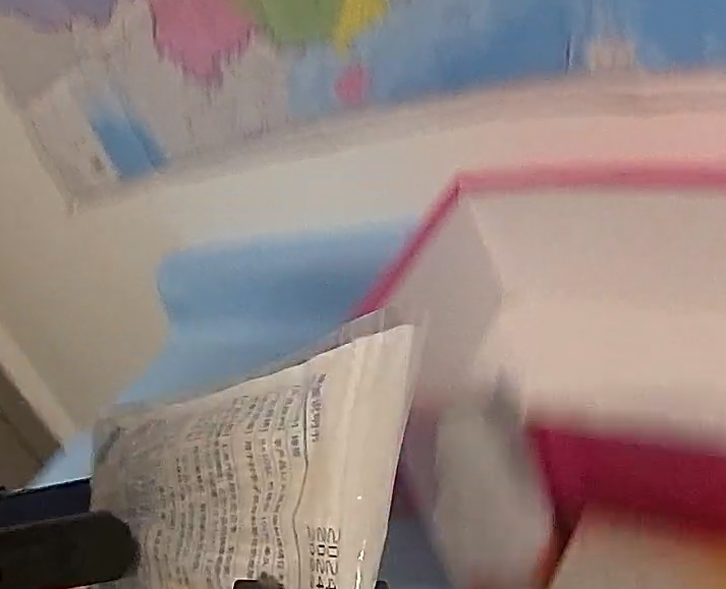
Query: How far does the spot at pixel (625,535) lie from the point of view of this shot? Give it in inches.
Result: 7.6
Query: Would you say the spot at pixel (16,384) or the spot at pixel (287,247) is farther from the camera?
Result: spot at pixel (16,384)
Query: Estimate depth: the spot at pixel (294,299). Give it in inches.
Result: 21.3
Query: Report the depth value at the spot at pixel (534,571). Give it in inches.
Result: 7.7
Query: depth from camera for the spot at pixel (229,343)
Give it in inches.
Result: 22.1
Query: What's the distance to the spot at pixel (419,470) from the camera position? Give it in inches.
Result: 7.9
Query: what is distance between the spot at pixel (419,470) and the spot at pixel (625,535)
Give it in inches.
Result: 3.1
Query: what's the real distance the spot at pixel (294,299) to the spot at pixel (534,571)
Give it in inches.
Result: 14.8
